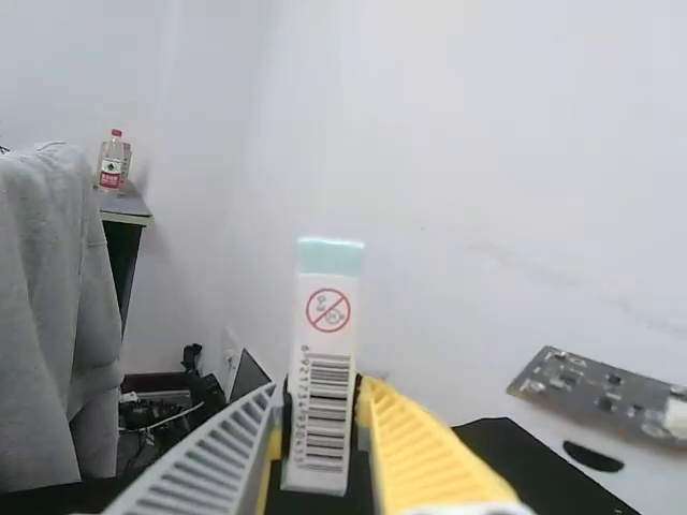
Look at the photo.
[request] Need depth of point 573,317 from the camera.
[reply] 637 millimetres
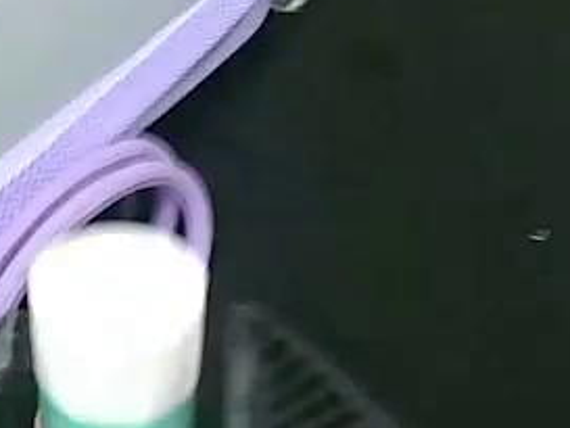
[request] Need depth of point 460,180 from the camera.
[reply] 239 millimetres
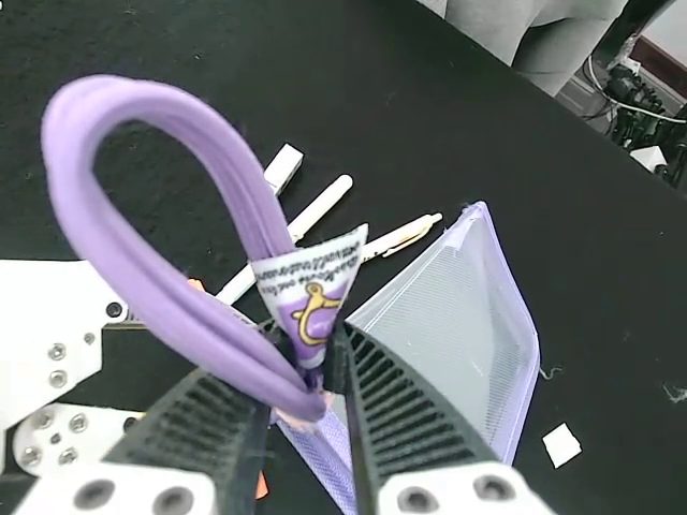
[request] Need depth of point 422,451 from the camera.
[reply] 86 millimetres
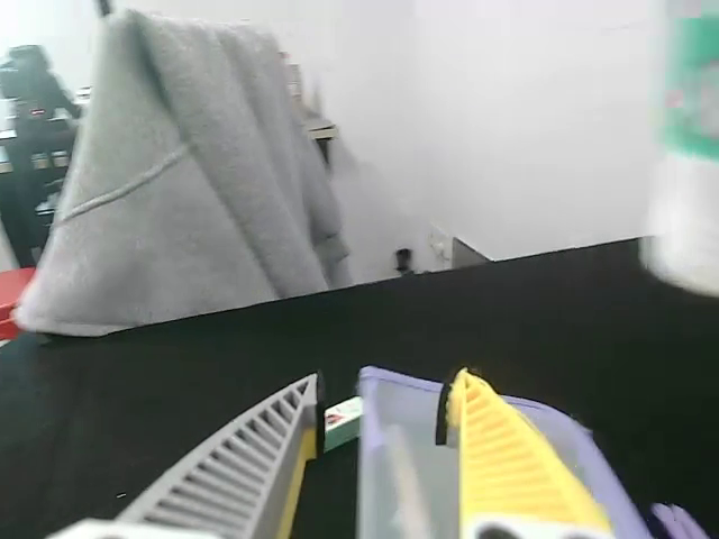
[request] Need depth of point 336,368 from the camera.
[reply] 369 millimetres
